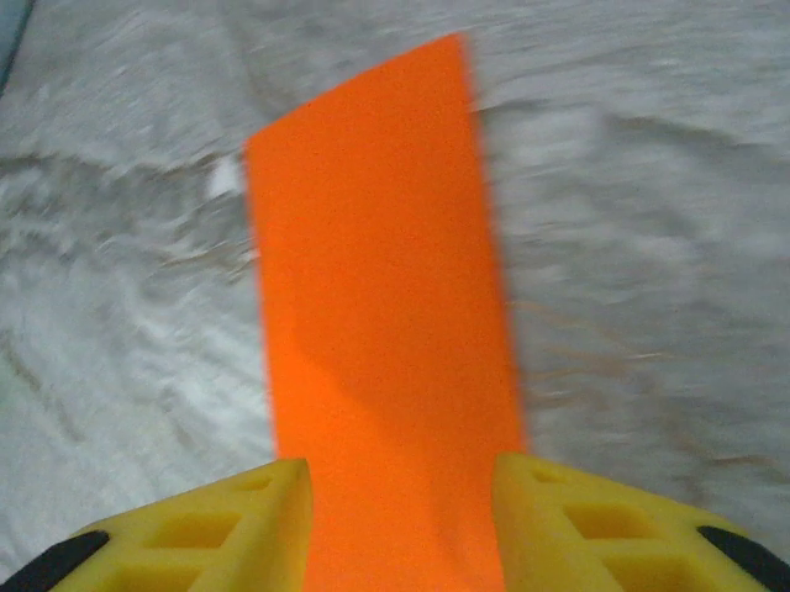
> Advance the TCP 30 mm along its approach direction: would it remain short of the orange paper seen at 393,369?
Yes.
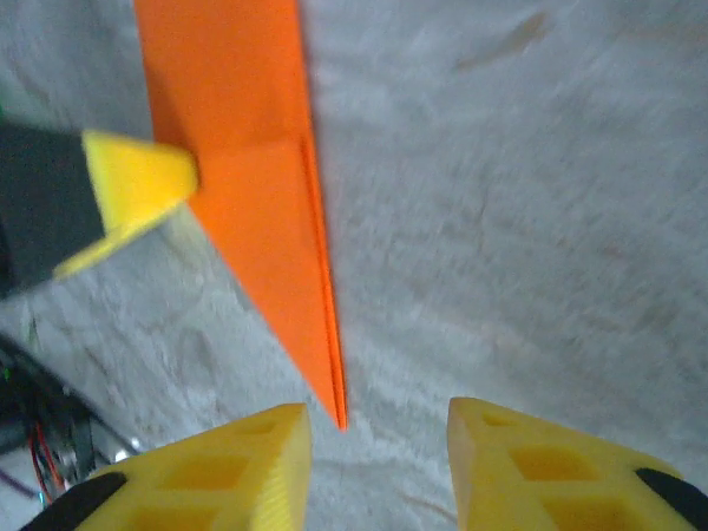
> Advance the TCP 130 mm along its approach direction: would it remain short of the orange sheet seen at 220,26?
No.
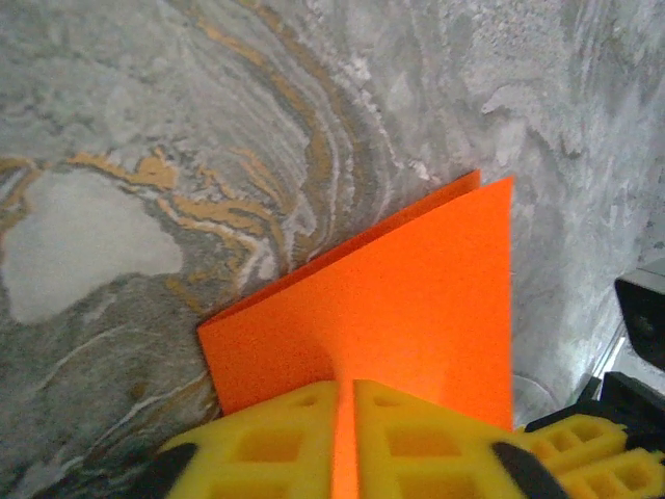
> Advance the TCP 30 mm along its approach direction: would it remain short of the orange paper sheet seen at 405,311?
No.
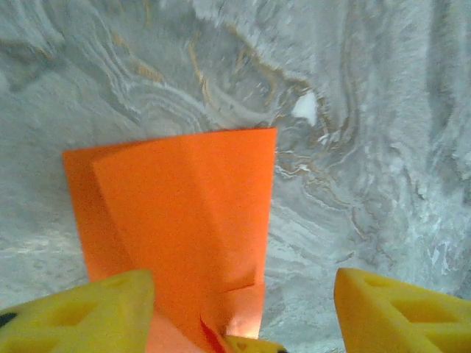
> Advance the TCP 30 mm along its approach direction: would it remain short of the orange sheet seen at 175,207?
Yes.
